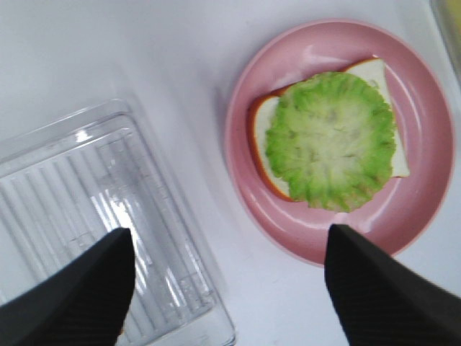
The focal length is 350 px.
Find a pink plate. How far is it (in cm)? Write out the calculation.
Pixel: (315, 47)
Opposite edges: (226, 155), (451, 123)
Size in pixels = √((451 - 226)² + (155 - 123)²) = 227 px
Real size ≈ 20.3 cm
Distance from the camera = focal length × real size / size in pixels = 350 × 20.3 / 227 = 31.3 cm
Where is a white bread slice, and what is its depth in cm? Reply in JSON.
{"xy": [370, 70], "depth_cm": 30.7}
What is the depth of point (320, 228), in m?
0.323
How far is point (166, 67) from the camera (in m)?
0.298
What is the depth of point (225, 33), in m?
0.308
